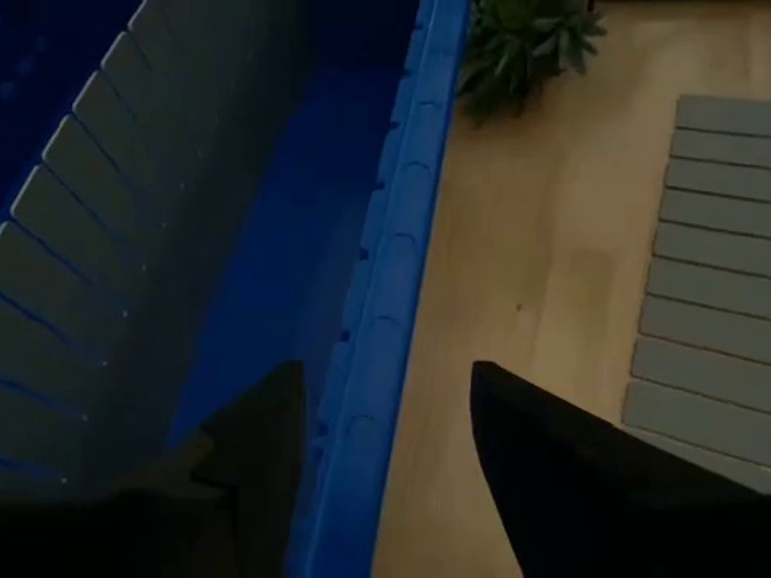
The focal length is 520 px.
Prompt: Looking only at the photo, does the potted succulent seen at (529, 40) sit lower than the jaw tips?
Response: No.

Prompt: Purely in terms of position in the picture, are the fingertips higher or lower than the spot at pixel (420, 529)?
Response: In the picture, the fingertips appear higher than the spot at pixel (420, 529).

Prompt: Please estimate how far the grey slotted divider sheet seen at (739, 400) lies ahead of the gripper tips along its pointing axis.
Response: 0.172 meters from the fingertips.

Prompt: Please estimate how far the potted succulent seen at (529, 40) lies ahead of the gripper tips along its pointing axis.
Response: 0.372 meters from the fingertips.

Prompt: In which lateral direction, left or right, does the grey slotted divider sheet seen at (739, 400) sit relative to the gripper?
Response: It's right for the grey slotted divider sheet seen at (739, 400).

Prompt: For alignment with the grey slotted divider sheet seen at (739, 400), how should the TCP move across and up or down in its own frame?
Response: The in-plane displacement from the gripper axis to the grey slotted divider sheet seen at (739, 400) amounts to 0.226 meters right and 0.110 meters down.

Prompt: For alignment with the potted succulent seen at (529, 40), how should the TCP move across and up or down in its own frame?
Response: The sideways and vertical offset from the gripper's axis to the potted succulent seen at (529, 40) is 0.139 meters right and 0.106 meters up.

